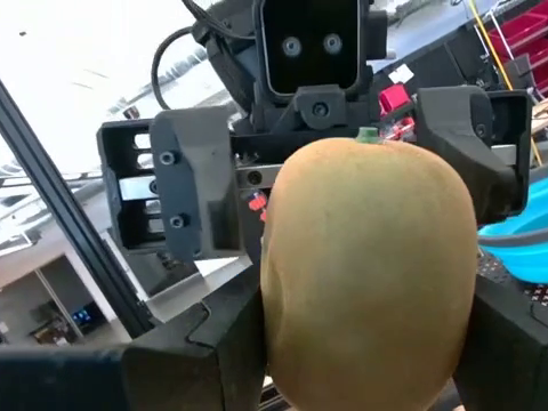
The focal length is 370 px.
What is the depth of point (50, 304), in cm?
444.0
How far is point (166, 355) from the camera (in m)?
0.044
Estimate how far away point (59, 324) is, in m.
4.454
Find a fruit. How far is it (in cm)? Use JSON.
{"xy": [369, 256], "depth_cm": 6.8}
